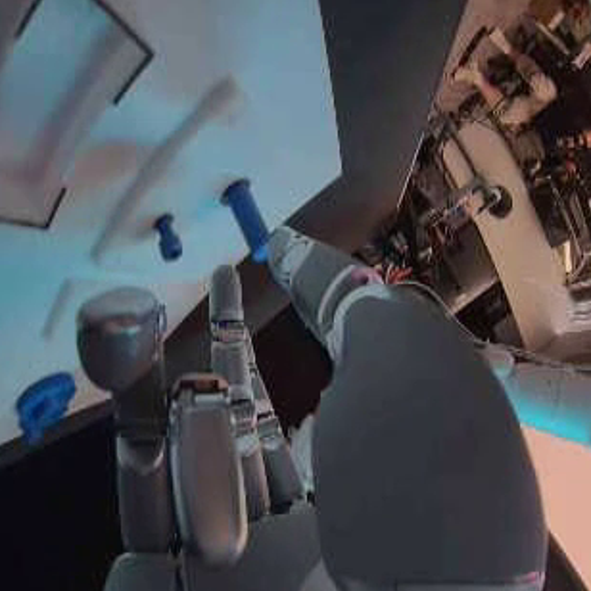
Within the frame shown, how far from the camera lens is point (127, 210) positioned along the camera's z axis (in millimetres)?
123

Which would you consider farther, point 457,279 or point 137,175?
point 457,279

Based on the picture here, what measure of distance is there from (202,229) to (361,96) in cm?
14.1

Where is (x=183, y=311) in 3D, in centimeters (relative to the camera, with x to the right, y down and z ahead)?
(-12.9, 1.2, 28.4)

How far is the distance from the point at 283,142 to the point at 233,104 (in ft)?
0.176

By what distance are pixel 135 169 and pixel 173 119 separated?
27 millimetres

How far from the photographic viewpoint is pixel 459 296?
48.45 inches

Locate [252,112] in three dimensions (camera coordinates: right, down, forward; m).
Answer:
(-0.024, -0.081, 0.132)

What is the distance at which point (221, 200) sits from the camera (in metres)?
0.170

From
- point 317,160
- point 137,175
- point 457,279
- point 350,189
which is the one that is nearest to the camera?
point 137,175

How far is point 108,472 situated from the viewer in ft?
1.065

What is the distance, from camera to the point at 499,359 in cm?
36.5

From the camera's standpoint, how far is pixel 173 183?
0.130m

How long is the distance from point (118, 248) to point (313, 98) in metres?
0.139

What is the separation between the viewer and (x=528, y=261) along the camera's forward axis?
1.987 meters

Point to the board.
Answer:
[227, 16]

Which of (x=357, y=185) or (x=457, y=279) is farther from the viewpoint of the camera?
(x=457, y=279)

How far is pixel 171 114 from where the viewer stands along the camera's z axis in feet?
0.337
